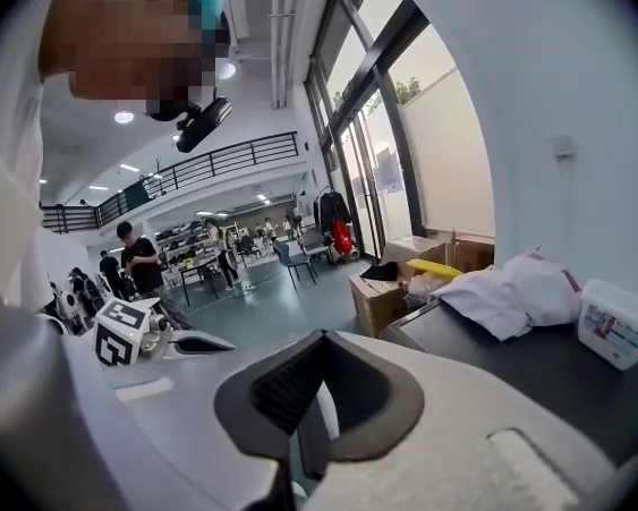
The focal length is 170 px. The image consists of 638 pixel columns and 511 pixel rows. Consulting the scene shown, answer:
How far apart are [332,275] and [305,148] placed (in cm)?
313.9

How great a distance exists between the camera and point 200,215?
5.46 meters

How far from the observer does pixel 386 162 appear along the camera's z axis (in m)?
1.73

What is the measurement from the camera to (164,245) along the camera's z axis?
162.66 inches

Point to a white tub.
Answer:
(620,323)

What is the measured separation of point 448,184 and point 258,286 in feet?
10.59

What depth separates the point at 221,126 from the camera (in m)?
3.85

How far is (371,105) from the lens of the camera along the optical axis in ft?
5.17

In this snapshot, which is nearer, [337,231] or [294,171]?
[337,231]

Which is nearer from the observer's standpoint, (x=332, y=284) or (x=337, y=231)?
(x=332, y=284)

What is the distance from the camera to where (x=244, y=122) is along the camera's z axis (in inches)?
155.65

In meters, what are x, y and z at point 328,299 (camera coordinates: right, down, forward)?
(0.113, 0.562, 2.146)

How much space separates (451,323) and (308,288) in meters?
2.37

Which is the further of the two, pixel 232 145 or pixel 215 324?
pixel 232 145

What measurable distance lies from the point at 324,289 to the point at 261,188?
4.07m

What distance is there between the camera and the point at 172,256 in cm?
413.2

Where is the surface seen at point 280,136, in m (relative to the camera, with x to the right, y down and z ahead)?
(-1.112, -3.355, 4.212)

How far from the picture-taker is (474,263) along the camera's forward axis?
110.2cm

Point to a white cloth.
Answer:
(517, 290)
